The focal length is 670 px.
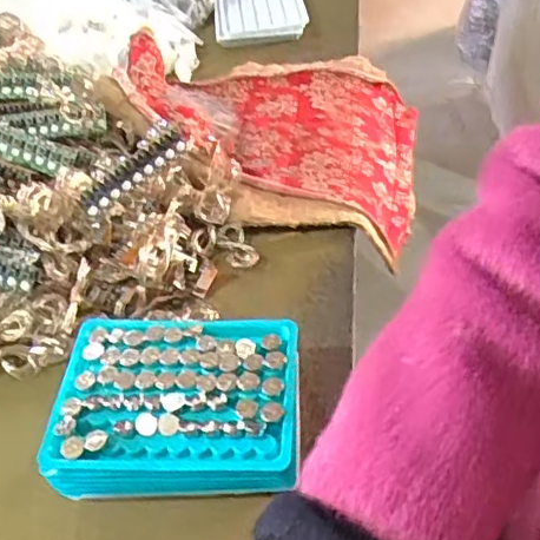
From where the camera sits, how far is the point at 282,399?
0.370 meters

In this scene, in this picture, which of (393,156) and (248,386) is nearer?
(248,386)

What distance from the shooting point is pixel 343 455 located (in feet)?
0.866

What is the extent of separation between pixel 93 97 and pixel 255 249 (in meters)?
0.197

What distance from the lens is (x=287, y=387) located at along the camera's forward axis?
37.4 centimetres

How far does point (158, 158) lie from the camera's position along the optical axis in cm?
47.6

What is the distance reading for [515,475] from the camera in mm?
255

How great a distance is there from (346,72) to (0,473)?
0.460 metres

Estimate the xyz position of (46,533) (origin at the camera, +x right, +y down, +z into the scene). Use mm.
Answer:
(-121, 142, 380)

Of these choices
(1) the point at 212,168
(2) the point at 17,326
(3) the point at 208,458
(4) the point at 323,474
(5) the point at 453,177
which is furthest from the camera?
(5) the point at 453,177

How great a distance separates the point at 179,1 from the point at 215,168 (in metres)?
0.326

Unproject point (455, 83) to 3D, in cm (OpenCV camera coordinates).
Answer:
(53.9, -54.2, 190.2)

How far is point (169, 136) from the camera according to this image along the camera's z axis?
1.556ft

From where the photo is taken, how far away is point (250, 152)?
1.934 feet

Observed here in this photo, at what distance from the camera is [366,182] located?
1.816ft

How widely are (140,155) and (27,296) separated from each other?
124mm

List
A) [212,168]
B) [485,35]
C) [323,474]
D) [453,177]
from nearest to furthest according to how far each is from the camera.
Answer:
[323,474] → [212,168] → [453,177] → [485,35]

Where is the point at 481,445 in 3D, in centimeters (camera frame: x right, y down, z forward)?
(7.9, 6.5, 25.2)

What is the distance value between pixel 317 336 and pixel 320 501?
202 millimetres

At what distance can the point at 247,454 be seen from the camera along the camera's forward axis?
1.166ft

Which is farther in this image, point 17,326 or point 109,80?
point 109,80

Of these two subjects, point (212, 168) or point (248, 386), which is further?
point (212, 168)

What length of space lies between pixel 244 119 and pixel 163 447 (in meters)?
0.352
